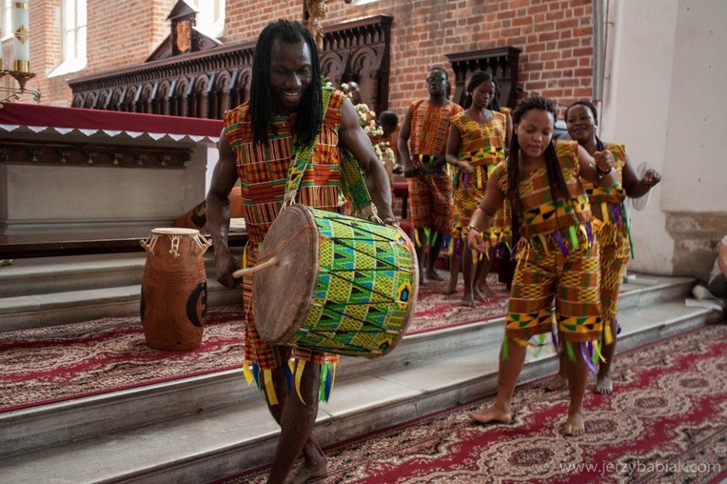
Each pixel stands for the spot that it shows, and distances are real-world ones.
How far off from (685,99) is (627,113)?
0.51 meters

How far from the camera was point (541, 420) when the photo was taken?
347cm

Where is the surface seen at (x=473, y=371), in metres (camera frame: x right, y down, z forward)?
(0.61, 0.72, 3.92)

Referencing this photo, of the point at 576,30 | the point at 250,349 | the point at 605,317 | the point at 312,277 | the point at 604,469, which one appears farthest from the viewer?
the point at 576,30

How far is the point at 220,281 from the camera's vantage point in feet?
7.44

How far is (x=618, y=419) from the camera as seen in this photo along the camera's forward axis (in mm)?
3527

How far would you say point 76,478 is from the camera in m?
2.32

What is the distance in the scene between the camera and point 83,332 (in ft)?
12.2

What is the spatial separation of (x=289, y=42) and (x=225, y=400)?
167 centimetres

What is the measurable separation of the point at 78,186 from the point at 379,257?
145 inches

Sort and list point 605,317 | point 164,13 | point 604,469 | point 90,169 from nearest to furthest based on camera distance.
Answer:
point 604,469 < point 605,317 < point 90,169 < point 164,13

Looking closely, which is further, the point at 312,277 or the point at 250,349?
the point at 250,349

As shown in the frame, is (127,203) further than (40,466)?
Yes

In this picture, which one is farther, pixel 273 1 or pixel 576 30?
pixel 273 1

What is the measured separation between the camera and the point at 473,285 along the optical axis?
532 centimetres

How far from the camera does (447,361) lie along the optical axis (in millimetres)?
4086

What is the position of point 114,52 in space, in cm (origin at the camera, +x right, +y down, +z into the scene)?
(-468, -355, 1323)

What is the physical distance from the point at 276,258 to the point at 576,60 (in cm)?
561

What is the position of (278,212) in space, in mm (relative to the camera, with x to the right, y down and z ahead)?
(-273, -93, 2252)

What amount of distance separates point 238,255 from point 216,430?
2225mm

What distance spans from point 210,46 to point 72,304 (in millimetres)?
7668

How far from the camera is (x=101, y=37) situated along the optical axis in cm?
1362

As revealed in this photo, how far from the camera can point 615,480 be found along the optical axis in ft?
9.13
